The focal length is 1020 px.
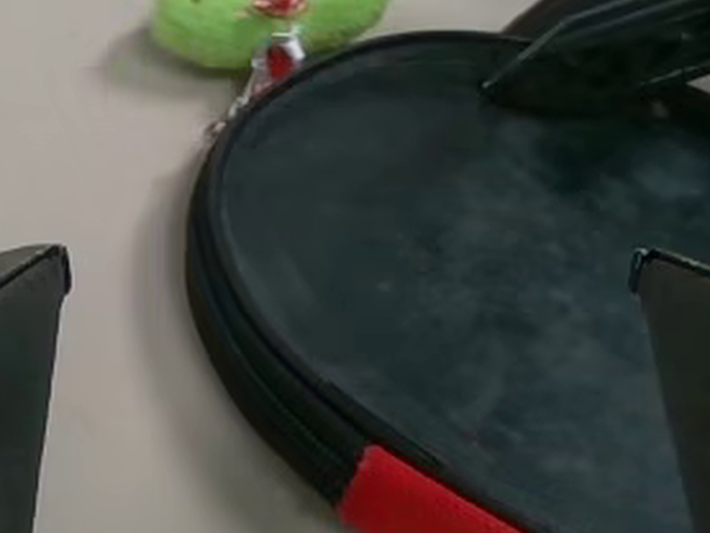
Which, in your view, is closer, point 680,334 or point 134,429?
point 680,334

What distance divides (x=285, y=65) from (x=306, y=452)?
0.13 metres

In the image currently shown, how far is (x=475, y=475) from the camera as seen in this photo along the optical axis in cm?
19.2

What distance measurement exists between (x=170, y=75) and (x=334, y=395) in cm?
15.0

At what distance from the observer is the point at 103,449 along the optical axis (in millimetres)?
209

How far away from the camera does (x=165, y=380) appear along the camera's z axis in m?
0.22

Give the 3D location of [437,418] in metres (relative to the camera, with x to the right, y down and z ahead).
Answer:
(0.016, 0.030, 0.205)

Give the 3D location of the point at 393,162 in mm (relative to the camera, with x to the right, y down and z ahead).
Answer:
(10, -27, 263)

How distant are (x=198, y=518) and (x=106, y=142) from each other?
0.12m

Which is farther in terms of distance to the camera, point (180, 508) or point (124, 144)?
point (124, 144)

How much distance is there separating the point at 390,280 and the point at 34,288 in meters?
0.15

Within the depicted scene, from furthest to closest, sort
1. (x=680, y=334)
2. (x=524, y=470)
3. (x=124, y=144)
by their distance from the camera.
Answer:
1. (x=124, y=144)
2. (x=524, y=470)
3. (x=680, y=334)

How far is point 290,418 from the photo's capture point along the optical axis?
20.0cm

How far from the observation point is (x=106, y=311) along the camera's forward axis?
236 mm

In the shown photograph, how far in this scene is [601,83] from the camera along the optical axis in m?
0.28

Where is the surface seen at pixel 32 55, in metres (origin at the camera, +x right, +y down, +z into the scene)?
(-0.101, -0.066, 0.306)

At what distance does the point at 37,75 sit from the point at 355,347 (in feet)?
0.49

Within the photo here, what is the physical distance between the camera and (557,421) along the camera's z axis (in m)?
0.21

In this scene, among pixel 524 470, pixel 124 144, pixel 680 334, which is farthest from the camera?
pixel 124 144

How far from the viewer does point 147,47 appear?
0.32 metres

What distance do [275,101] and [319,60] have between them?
0.077 feet

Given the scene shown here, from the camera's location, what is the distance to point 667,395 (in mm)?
101
